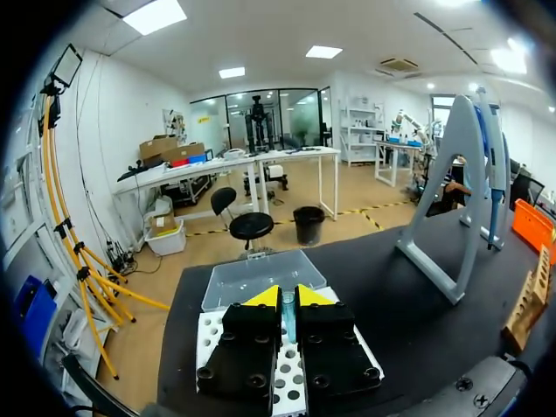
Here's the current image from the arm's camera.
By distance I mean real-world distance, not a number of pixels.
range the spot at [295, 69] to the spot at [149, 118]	11.7 feet.
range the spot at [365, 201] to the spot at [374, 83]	12.2 feet.
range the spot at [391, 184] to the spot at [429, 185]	10.1 feet.
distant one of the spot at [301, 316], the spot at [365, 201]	The spot at [365, 201].
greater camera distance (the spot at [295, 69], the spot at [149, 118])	The spot at [295, 69].
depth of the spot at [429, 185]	0.7 feet.
